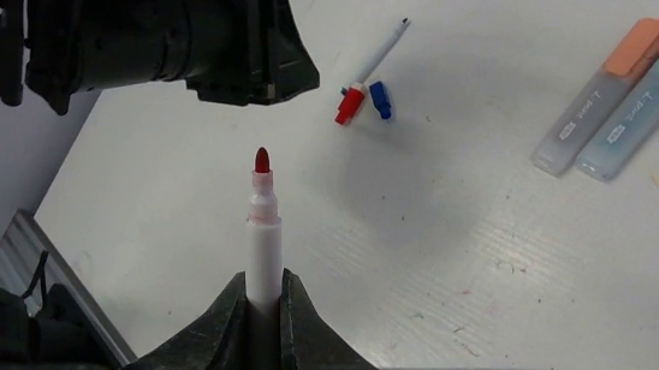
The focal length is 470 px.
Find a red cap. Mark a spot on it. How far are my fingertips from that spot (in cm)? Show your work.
Where the fingertips would meet: at (266, 284), depth ≈ 14.9 cm
Red cap: at (352, 101), depth ≈ 43.3 cm
Forward = object depth − fingertip depth = 43.3 − 14.9 = 28.4 cm
Right of the fingertips ≈ 6.9 cm
Down from the fingertips ≈ -13.3 cm
Straight-line distance = √(forward² + right² + down²) = √(28.4² + 6.9² + (-13.3)²) = 32.1 cm
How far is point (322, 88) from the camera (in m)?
0.470
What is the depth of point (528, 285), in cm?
32.3
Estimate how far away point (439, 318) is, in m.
0.352
